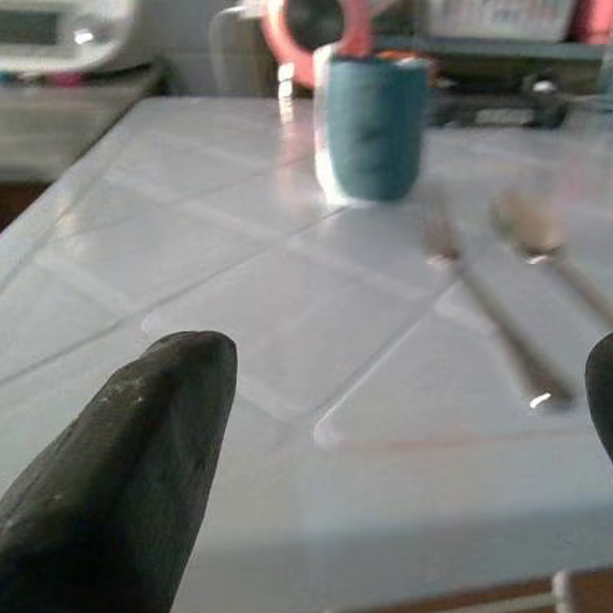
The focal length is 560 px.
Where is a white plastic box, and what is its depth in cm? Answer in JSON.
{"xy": [476, 19], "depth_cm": 80.0}
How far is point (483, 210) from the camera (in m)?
0.415
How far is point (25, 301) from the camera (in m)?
0.267
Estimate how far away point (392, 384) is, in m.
0.225
